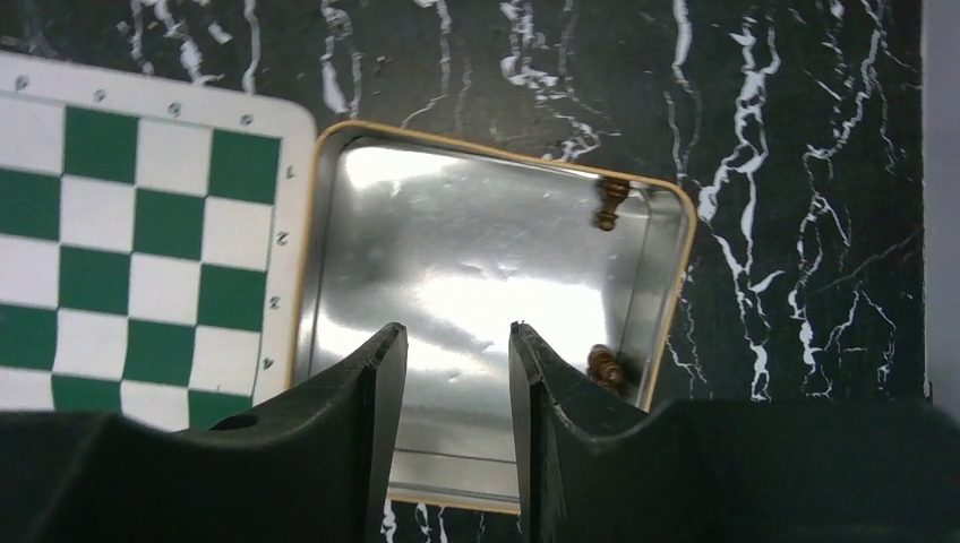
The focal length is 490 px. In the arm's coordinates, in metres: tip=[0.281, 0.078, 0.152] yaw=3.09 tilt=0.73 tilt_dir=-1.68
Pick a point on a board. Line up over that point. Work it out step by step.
Board: at (154, 178)
Going straight down, the gripper lands at: (452, 274)
Error right in the picture ≈ -0.160 m
Error up in the picture ≈ 0.056 m
Picture right, in the arm's axes = (cos(yaw), sin(yaw)) = (cos(3.09), sin(3.09)) = (-0.999, 0.052)
Picture up, in the arm's axes = (-sin(yaw), cos(yaw)) = (-0.052, -0.999)
Move = error right * picture right + error up * picture up = -0.160 * (-0.999, 0.052) + 0.056 * (-0.052, -0.999) = (0.157, -0.064) m
Goal = tip + move = (0.281, 0.078) + (0.157, -0.064) = (0.438, 0.014) m
Length of the move = sqrt(0.157^2 + (-0.064)^2) = 0.170 m
Lined up before moving (within 0.02 m)? 0.170 >= 0.02, so no
